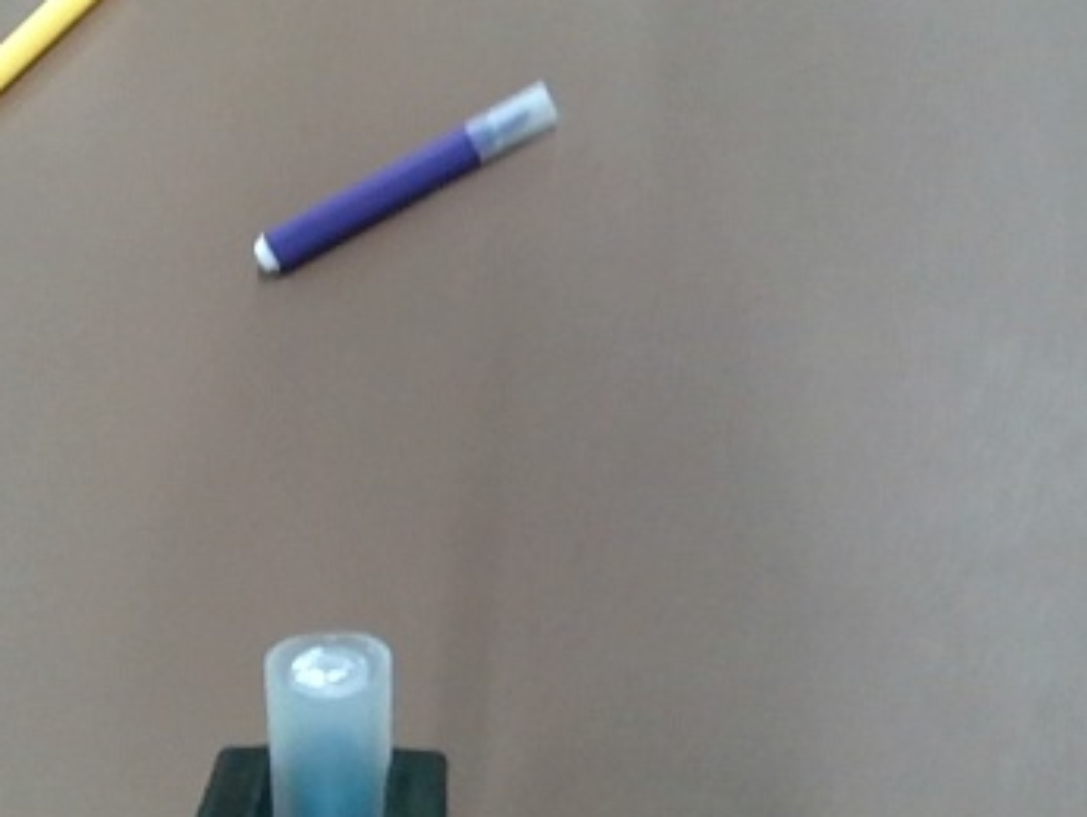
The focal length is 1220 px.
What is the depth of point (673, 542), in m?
0.380
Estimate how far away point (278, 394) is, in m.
0.460
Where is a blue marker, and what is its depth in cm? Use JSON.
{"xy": [325, 680], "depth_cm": 14.4}
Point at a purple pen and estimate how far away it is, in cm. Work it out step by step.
Position in the image: (526, 114)
Endpoints: (259, 260), (552, 101)
Size in the image = sqrt((552 - 259)^2 + (260 - 101)^2) = 333 px
Actual size ≈ 13.3 cm
Distance from the camera = focal length * actual size / size in the image = 1220 * 13.3 / 333 = 48.7 cm
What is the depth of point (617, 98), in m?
0.485
